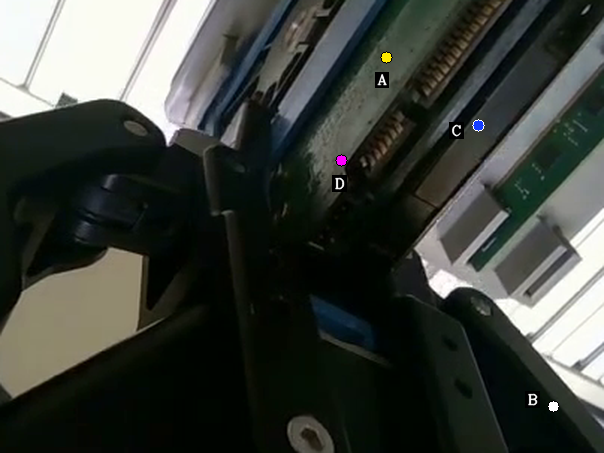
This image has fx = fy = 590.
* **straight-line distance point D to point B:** 2.2 inches
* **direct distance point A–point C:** 0.9 inches
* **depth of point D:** 4.4 inches
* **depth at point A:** 4.4 inches
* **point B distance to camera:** 4.0 inches
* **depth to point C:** 4.1 inches
